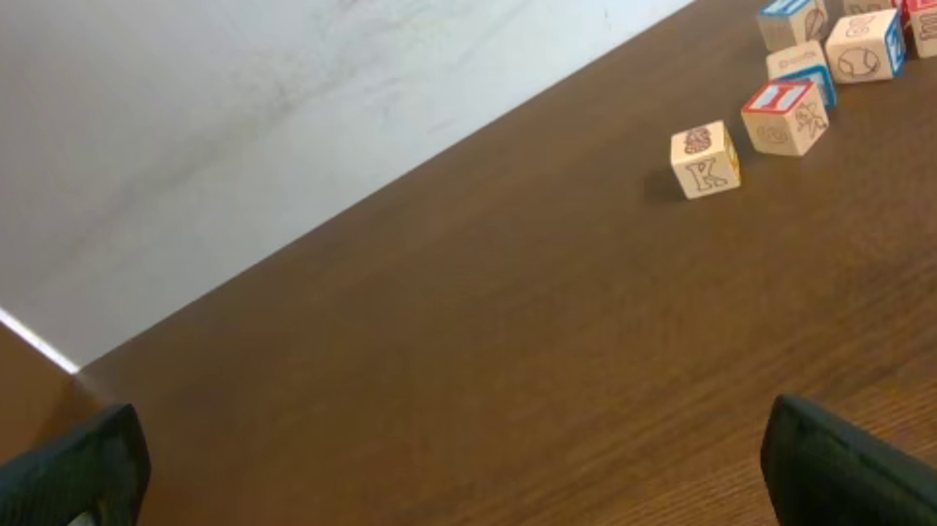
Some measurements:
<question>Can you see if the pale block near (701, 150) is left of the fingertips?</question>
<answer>No</answer>
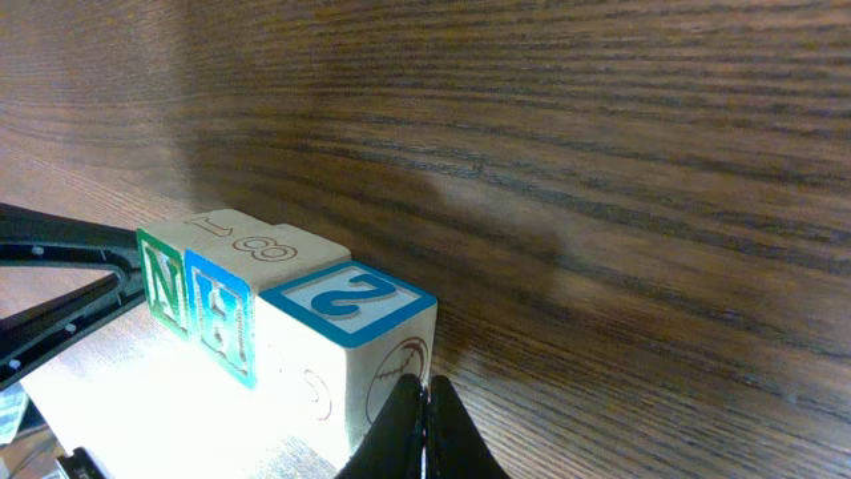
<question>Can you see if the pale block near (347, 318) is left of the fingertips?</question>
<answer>Yes</answer>
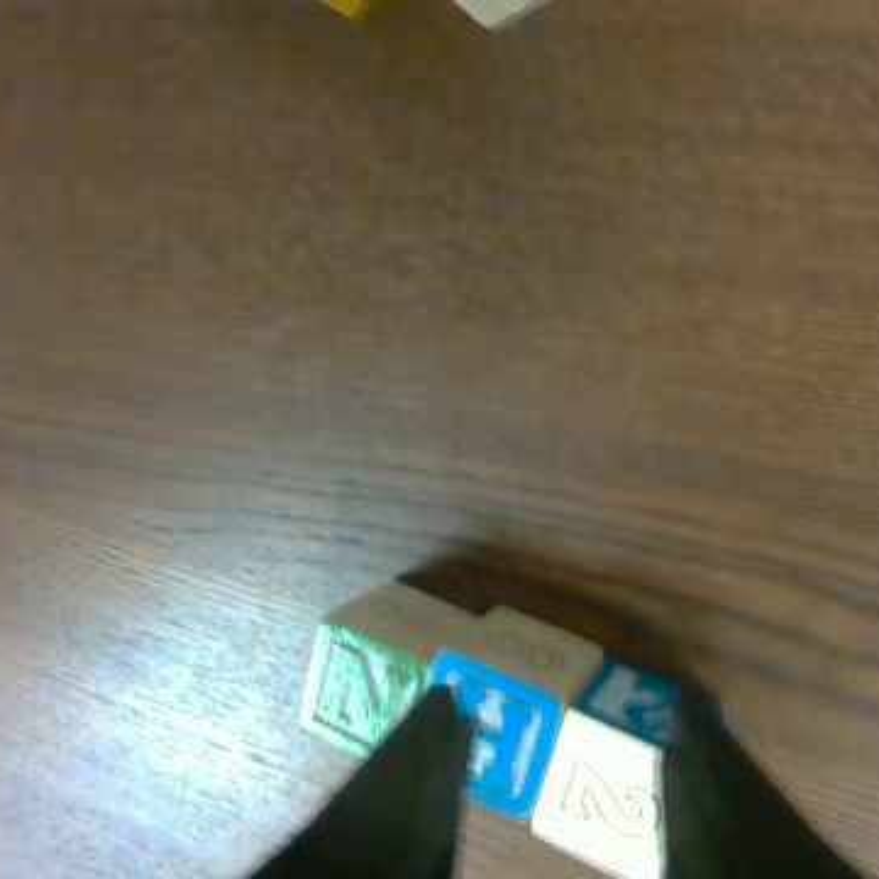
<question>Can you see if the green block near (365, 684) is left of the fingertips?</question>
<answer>Yes</answer>
